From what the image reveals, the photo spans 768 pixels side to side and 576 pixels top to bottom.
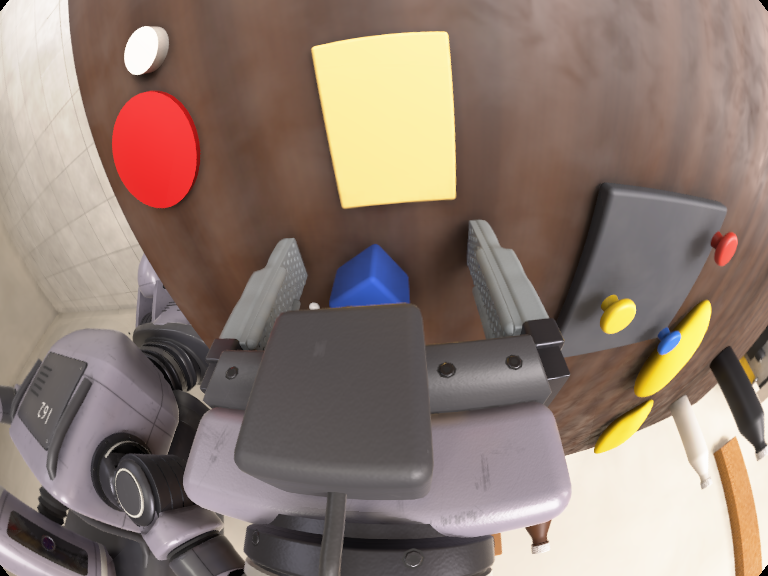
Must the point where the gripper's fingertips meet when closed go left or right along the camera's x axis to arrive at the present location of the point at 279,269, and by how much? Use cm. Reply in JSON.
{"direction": "left", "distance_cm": 4.9}

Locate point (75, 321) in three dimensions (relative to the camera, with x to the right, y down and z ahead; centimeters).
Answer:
(-294.9, 32.0, 155.5)

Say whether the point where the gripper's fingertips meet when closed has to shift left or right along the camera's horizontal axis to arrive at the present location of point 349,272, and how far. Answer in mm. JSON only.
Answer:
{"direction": "left", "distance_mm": 18}

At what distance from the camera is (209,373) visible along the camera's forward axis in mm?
86

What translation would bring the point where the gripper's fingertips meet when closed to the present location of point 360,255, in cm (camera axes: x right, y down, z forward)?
(-1.3, 0.3, 0.5)

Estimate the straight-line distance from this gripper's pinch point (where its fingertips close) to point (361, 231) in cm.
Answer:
1.5

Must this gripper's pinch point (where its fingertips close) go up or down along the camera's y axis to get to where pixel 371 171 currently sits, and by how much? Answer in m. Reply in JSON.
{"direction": "up", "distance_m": 0.035}

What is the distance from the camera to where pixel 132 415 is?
0.255 metres

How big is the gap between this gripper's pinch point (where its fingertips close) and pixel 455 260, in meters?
0.046

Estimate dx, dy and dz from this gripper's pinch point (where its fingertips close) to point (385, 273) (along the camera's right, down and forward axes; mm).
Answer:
(2, 14, -7)

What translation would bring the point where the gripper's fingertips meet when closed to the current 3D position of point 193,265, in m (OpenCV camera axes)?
(-0.138, 0.005, 0.019)

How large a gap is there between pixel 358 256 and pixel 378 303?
33 millimetres

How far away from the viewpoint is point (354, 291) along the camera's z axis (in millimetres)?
142

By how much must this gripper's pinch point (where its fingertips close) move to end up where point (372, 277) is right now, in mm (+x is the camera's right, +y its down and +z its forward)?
(-5, 17, -19)

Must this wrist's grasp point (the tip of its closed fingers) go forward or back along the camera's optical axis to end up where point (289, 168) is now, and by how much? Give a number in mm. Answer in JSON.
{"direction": "back", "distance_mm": 24}

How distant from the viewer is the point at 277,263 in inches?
5.27

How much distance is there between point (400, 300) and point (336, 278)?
0.135ft

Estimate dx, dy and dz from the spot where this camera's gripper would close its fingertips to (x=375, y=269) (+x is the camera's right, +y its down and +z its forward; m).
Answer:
(-0.003, 0.012, -0.014)

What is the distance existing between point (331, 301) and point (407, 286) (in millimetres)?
45

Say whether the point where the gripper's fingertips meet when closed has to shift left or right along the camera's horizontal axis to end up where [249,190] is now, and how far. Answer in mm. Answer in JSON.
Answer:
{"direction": "left", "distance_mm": 74}
